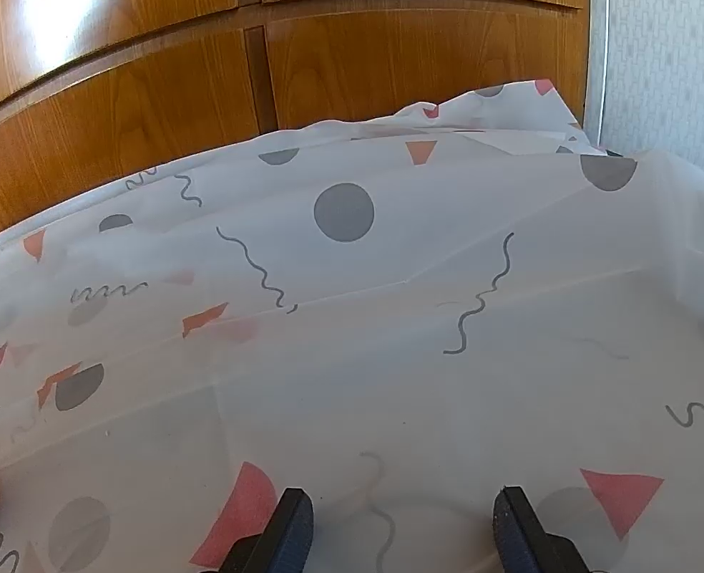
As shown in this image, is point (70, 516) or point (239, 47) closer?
point (70, 516)

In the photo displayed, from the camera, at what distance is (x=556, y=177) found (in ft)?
0.650

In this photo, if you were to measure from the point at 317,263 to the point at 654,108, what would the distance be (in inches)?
17.06

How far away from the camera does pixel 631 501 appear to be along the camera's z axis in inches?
3.98

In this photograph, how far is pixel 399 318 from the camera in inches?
7.38

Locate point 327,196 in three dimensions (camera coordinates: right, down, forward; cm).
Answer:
(-1.3, -4.7, 22.6)

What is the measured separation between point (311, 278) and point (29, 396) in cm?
16.5

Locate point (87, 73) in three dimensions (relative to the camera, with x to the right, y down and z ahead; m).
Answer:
(-0.261, -0.224, 0.342)

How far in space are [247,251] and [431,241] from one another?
0.101 metres

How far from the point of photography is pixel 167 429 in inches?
5.95

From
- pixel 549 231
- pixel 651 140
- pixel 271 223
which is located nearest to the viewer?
pixel 549 231

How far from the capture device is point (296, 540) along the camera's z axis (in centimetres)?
9.4

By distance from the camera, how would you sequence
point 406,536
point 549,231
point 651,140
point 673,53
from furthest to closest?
point 651,140 > point 673,53 > point 549,231 > point 406,536

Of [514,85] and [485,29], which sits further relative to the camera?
[485,29]

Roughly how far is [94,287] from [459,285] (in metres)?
0.235

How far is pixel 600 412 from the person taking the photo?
133 mm

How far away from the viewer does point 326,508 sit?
4.60 inches

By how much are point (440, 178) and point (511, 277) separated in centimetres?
6.0

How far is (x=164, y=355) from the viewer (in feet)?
0.623

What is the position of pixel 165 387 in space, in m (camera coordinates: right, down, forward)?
(-0.079, 0.039, 0.171)

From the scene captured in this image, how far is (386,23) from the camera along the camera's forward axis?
0.396 m

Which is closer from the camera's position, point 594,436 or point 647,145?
point 594,436

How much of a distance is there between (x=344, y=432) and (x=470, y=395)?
46 millimetres
